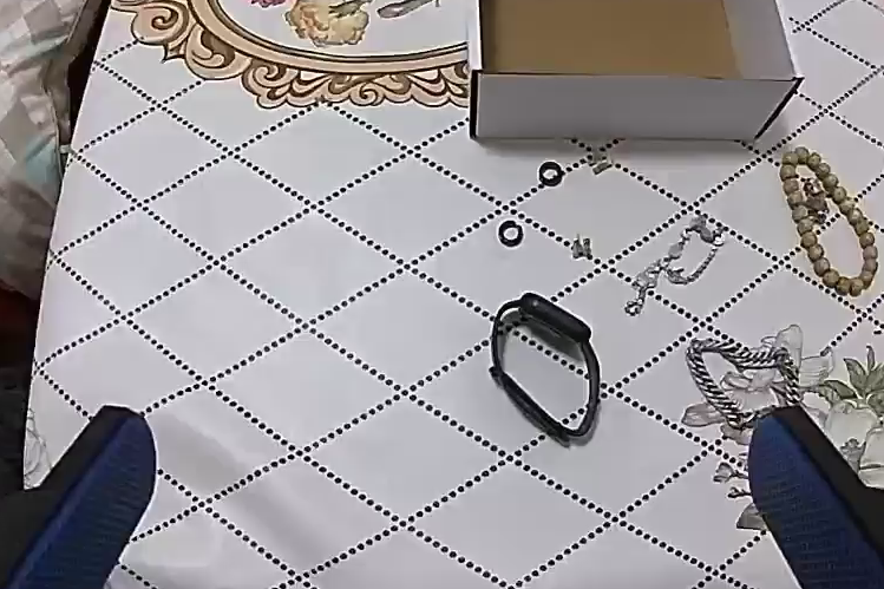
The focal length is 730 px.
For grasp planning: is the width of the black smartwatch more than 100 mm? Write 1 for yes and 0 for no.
0

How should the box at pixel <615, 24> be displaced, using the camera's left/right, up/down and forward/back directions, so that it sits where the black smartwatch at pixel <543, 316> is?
Left: 58 mm; down: 170 mm; back: 80 mm

